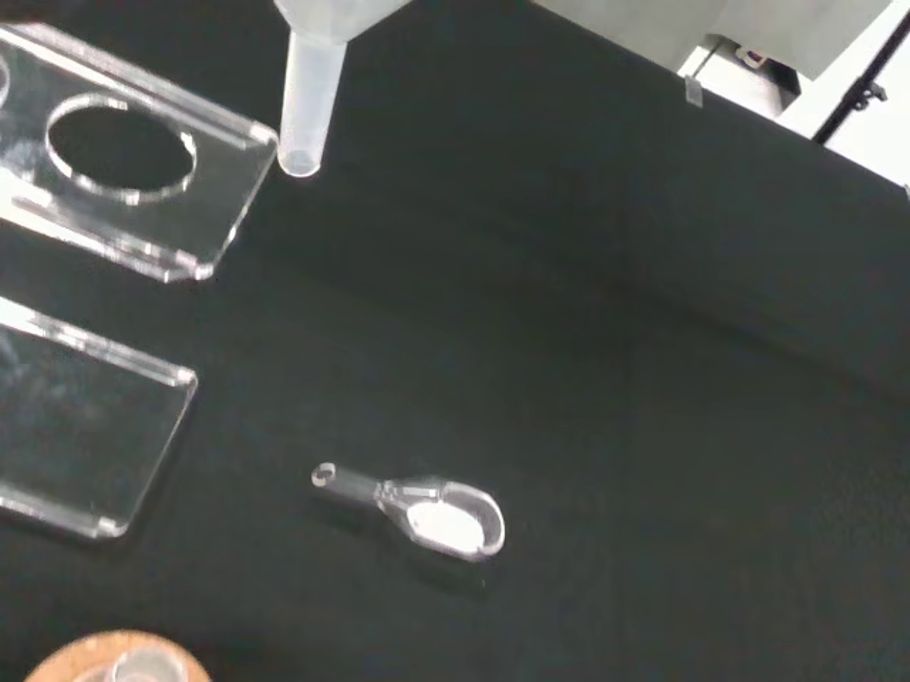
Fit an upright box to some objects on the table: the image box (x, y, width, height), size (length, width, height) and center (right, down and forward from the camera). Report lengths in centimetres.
- clear plastic scoop: [311, 463, 194, 98], [10.4, 2.8, 2.5], [-2.3, 8.8, 45.2] cm

